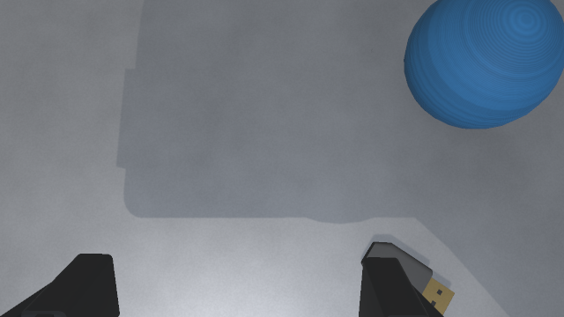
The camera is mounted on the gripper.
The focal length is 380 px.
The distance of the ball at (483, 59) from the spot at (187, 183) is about 124 mm.
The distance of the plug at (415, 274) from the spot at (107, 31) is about 175 mm.
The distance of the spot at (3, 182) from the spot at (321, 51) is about 154 mm.
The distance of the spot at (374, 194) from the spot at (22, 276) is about 153 mm.
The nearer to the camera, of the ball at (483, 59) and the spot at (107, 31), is the ball at (483, 59).
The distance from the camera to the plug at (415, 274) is 155 mm.
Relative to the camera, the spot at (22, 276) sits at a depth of 157 mm.
